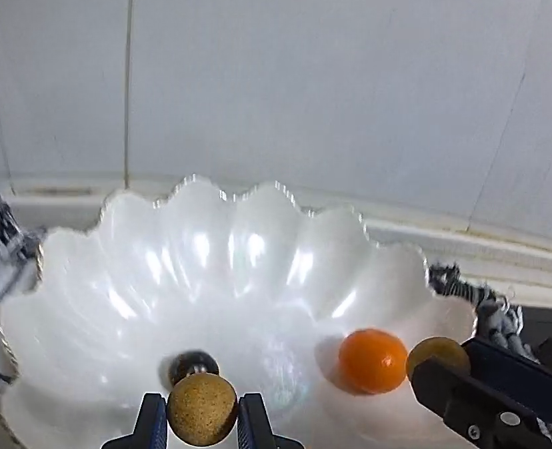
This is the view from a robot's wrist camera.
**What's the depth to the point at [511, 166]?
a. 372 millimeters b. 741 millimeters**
a

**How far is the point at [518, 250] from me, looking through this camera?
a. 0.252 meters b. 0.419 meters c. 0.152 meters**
b

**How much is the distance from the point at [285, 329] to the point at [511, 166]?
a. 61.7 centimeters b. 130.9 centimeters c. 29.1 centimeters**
c

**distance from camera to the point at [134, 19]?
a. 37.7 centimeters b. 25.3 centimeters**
b

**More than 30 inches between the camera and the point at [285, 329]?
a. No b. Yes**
a

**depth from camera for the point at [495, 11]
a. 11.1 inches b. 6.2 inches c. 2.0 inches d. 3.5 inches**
a

